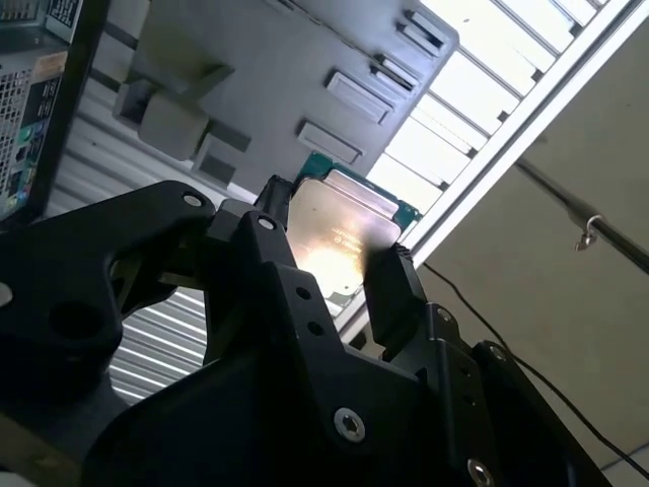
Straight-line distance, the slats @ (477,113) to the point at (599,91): 1.063m.
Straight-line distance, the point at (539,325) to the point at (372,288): 1.679m.
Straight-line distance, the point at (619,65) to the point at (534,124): 1.045m.
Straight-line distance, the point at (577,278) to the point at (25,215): 1.626m.
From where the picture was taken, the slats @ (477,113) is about 0.353m away.
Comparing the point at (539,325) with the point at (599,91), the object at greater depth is the point at (539,325).
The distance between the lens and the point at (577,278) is 1.450m.
